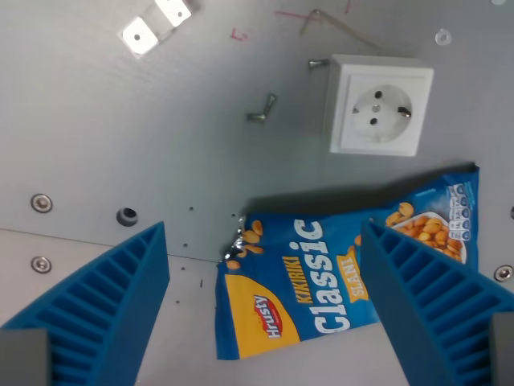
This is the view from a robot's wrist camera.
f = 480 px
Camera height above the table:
376 mm
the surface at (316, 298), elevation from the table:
40 mm
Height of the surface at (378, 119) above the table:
35 mm
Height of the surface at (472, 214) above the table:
29 mm
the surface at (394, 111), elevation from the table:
36 mm
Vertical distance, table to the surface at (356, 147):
50 mm
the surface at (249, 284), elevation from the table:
35 mm
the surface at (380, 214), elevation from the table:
42 mm
